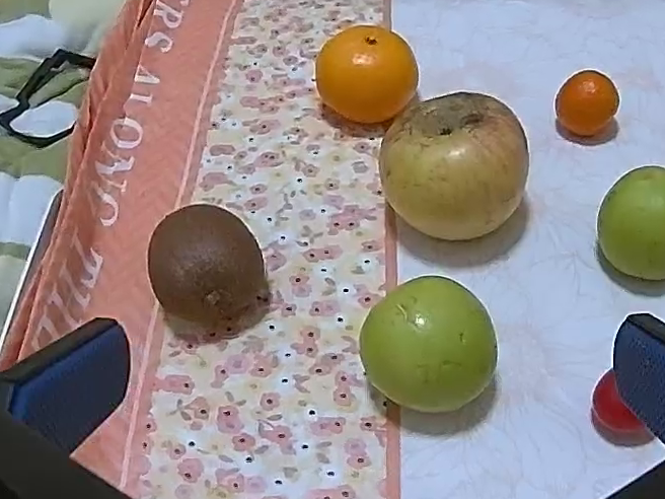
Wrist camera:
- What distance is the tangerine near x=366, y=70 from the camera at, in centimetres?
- 41.8 centimetres
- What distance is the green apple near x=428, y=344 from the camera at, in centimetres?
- 28.3 centimetres
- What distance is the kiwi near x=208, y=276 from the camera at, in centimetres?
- 32.6 centimetres
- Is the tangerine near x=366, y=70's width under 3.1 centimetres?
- nope
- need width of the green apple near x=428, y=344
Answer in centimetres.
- 5.4 centimetres
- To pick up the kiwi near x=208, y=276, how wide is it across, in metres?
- 0.053 metres
